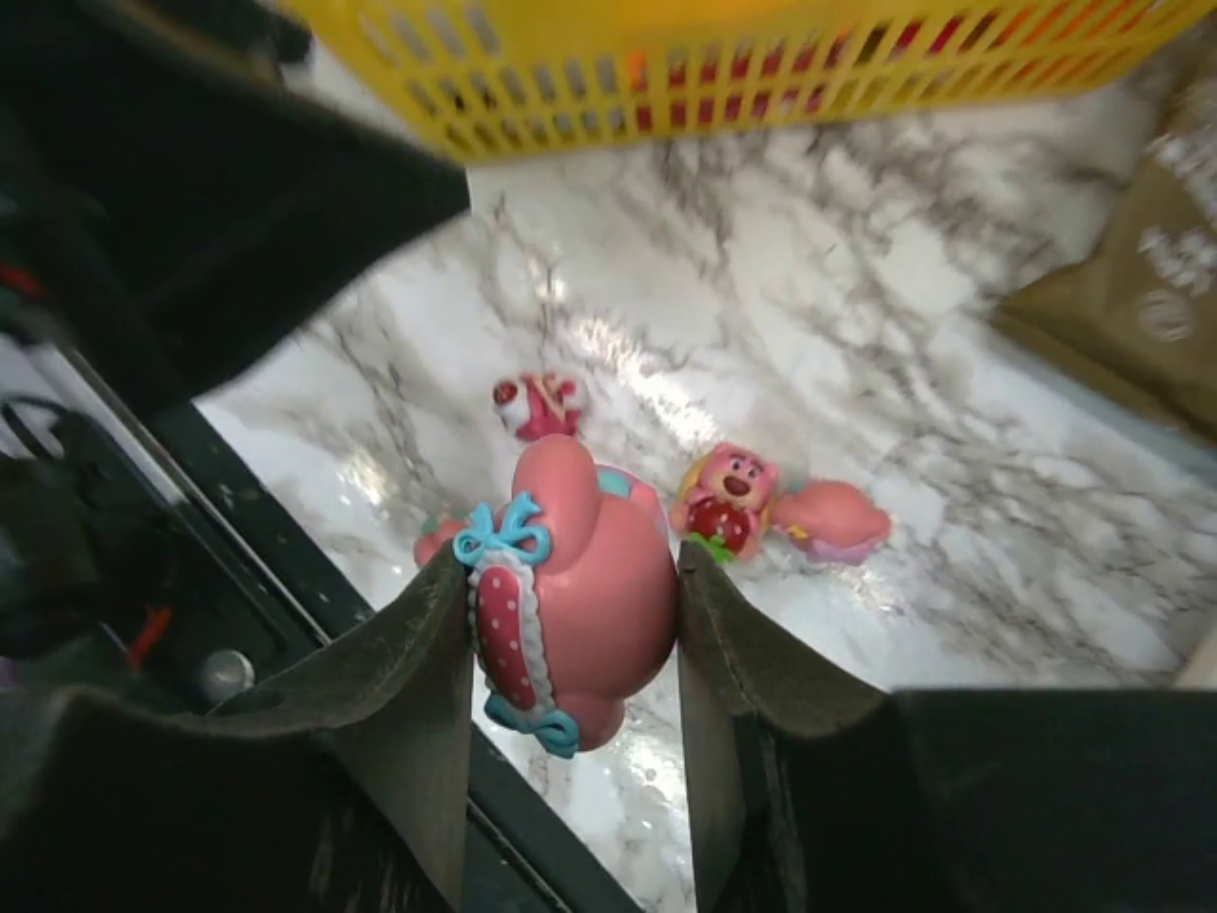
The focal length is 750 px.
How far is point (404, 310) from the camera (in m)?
0.442
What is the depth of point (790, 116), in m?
0.413
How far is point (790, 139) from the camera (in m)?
0.431
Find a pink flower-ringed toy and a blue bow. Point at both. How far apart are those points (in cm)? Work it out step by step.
Pink flower-ringed toy: pixel (573, 571), depth ≈ 12.6 cm
Blue bow: pixel (476, 541), depth ≈ 13.1 cm
Offset across the image ≈ 1.8 cm
Depth offset = 13.1 - 12.6 = 0.5 cm
Total distance = √(offset across the image² + depth offset²) = √(1.8² + 0.5²) = 1.9 cm
